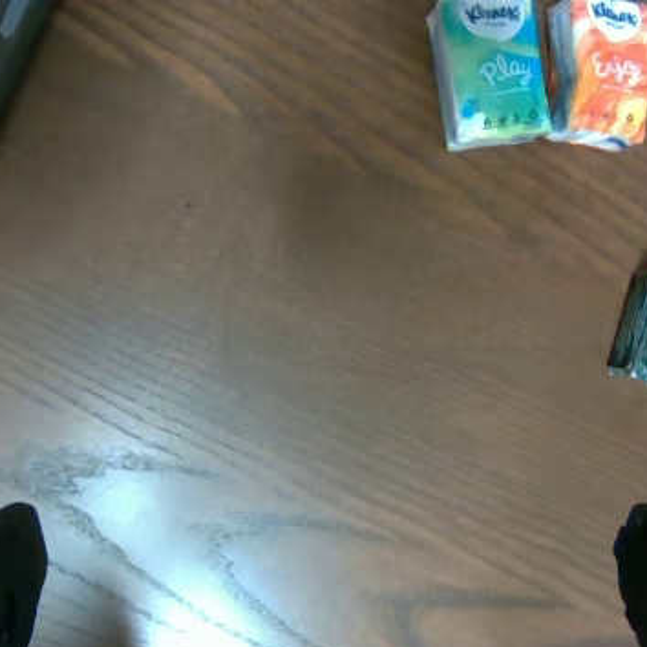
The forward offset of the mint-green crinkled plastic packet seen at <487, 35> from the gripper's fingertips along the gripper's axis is 26.4 cm.
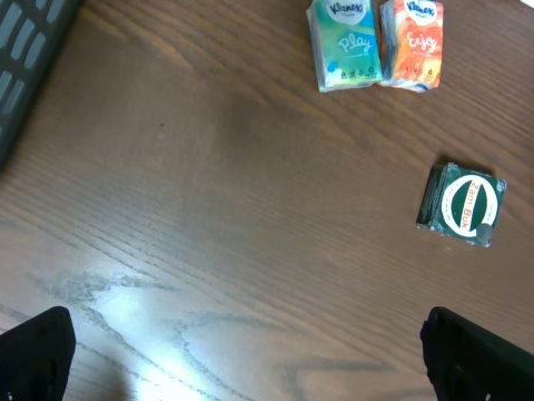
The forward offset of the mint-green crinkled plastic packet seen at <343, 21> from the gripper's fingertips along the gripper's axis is 26.4 cm.
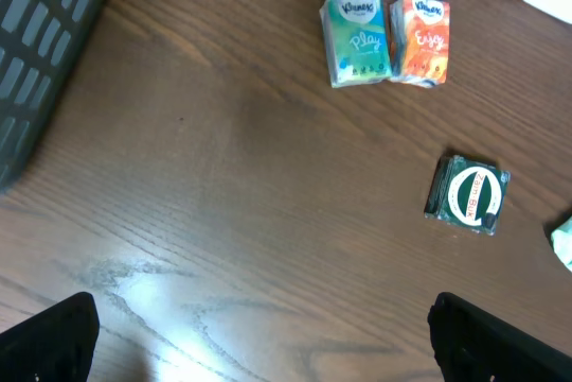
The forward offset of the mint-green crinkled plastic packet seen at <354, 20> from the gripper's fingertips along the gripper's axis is 26.4 cm.
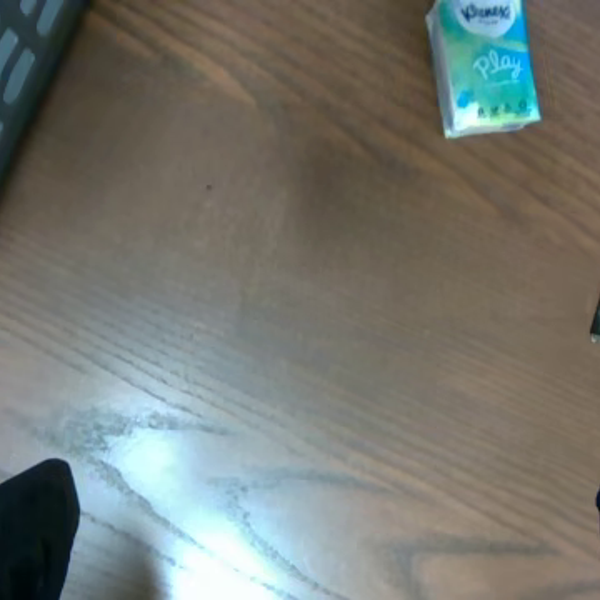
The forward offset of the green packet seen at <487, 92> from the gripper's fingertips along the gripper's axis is 24.8 cm.
